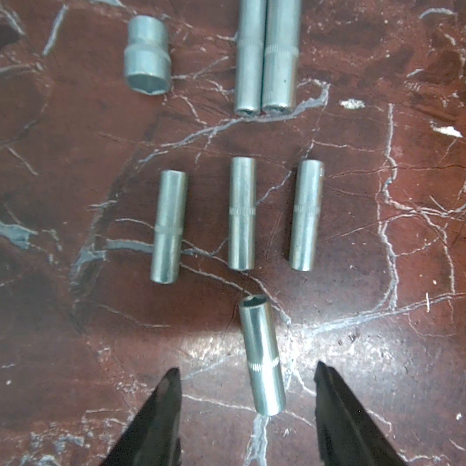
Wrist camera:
The distance separating the short socket near [148, 46] from the fingertips is 11.9 centimetres.
Lining my fingers up with the long socket near [255, 306] takes a sideways move of 0.2 centimetres right.
Moving straight along its axis, the tool tip reaches the level of the long socket near [255, 306] after 3.4 centimetres.
